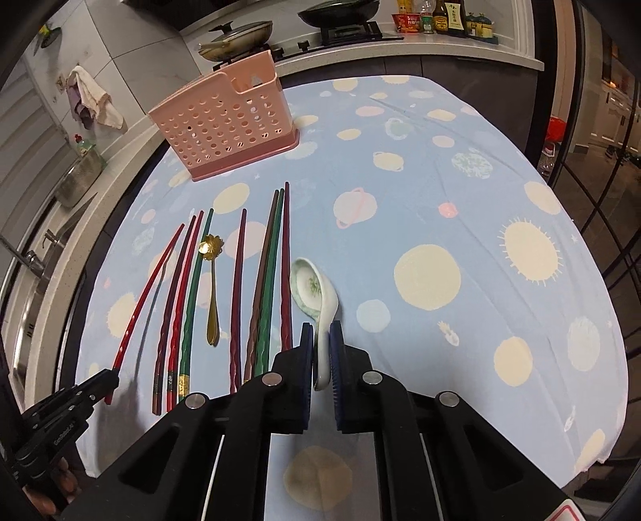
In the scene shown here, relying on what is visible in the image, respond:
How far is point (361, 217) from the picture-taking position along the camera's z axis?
218 mm

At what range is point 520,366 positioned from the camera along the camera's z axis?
0.119 metres

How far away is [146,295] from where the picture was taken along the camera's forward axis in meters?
0.237

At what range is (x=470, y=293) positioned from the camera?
6.18 inches

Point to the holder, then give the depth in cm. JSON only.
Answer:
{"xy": [224, 120], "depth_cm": 26.6}

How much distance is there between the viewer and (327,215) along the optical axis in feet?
0.749

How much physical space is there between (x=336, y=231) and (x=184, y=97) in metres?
0.265

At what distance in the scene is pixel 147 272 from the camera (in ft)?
0.847

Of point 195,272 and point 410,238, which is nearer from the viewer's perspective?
point 410,238

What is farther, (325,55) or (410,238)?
(325,55)

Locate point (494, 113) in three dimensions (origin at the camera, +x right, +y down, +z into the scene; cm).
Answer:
(63.7, -57.8, 61.6)

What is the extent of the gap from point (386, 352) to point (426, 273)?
0.219 feet

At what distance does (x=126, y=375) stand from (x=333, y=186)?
30.7 centimetres

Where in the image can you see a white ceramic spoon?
(316, 292)

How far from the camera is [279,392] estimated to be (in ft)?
0.224

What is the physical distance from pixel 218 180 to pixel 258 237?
0.158 metres

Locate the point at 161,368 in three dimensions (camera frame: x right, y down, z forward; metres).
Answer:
(-0.150, 0.092, 0.183)

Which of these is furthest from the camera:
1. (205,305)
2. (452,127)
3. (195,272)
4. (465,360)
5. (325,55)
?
(325,55)

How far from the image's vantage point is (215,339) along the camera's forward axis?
0.611 feet
